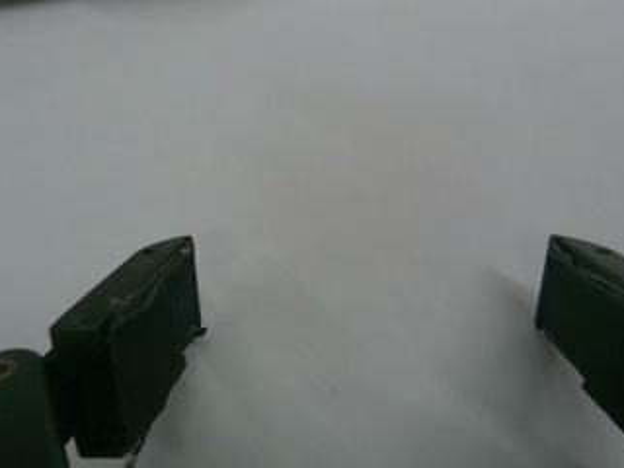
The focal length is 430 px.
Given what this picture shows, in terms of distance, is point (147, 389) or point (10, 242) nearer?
point (147, 389)

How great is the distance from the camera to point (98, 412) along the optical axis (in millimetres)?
63

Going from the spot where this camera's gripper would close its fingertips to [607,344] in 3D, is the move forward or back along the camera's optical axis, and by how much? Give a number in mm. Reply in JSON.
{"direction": "back", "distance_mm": 43}

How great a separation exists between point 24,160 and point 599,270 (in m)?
0.161

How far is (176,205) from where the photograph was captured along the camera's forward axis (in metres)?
0.127

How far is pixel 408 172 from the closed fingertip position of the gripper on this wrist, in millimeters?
33

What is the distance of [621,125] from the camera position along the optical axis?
0.131 metres

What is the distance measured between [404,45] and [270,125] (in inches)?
2.37

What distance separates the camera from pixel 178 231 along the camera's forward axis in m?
0.123

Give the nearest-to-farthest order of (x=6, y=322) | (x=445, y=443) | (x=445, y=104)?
(x=445, y=443), (x=6, y=322), (x=445, y=104)

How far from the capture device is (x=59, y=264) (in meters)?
0.121

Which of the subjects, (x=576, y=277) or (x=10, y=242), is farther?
(x=10, y=242)

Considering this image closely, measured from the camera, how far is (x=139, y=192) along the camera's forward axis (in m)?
0.131

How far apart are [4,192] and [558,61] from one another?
0.620ft

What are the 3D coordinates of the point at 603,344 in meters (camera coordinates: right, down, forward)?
(0.050, 0.019, 0.069)

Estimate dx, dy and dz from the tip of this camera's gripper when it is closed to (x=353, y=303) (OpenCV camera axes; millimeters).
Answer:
(-3, 11, -2)

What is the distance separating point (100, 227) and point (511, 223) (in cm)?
11.8

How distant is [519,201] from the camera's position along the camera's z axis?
0.393ft

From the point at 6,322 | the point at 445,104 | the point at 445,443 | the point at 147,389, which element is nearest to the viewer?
the point at 147,389

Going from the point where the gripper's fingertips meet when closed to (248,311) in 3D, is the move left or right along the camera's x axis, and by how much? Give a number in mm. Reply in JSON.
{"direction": "left", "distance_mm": 31}

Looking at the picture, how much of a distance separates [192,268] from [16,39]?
5.72 inches

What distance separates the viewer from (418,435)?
9.4 cm

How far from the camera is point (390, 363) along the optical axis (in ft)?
0.333

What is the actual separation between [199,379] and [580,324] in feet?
0.273

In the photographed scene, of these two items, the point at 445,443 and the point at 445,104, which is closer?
the point at 445,443

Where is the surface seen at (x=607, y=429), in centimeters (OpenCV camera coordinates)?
(6.7, 4.4, 9.2)

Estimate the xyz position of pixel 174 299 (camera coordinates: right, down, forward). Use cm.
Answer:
(-2.6, 1.2, 8.1)
